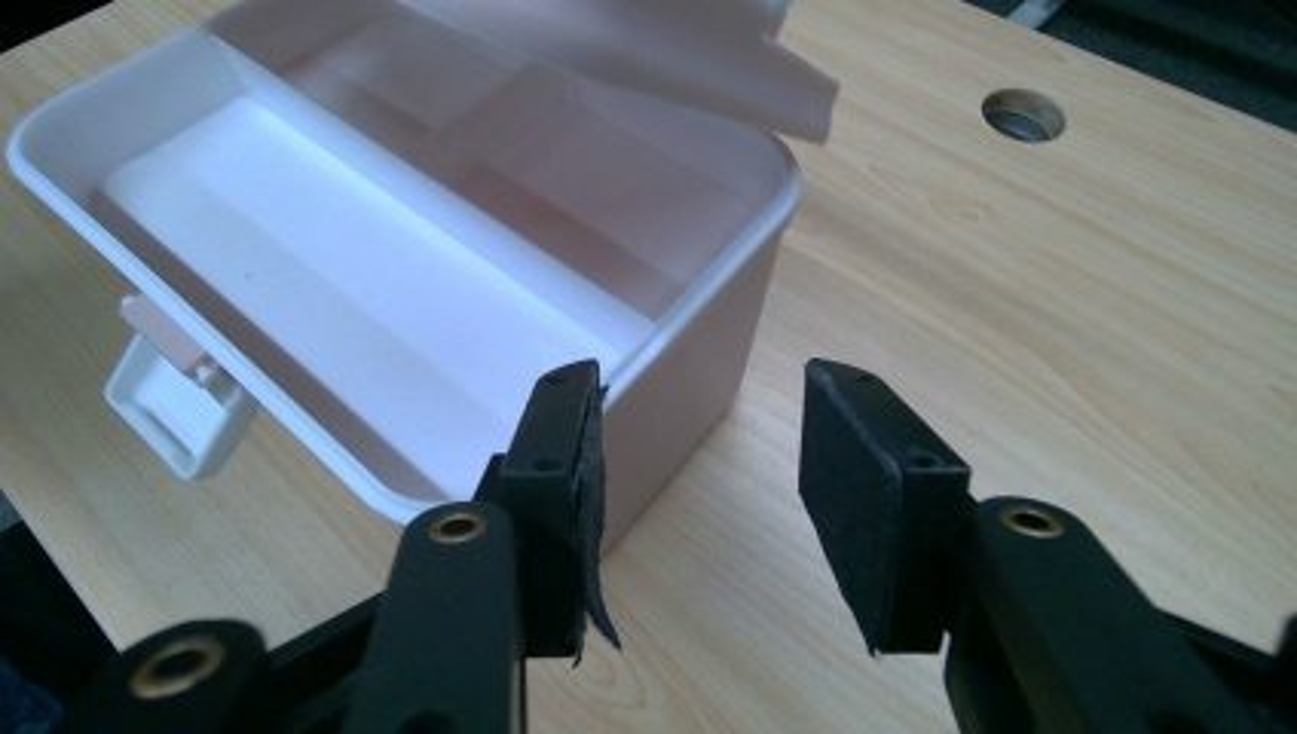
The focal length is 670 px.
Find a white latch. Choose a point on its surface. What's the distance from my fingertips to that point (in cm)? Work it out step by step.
Where the fingertips would meet: at (699, 417), depth ≈ 11.2 cm
White latch: at (172, 392), depth ≈ 19.5 cm
Forward = object depth − fingertip depth = 19.5 − 11.2 = 8.3 cm
Right of the fingertips ≈ -14.9 cm
Down from the fingertips ≈ -0.1 cm
Straight-line distance = √(forward² + right² + down²) = √(8.3² + (-14.9)² + (-0.1)²) = 17.1 cm
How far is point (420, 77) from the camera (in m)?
0.260
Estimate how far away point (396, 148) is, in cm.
24.2
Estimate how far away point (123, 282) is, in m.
0.346
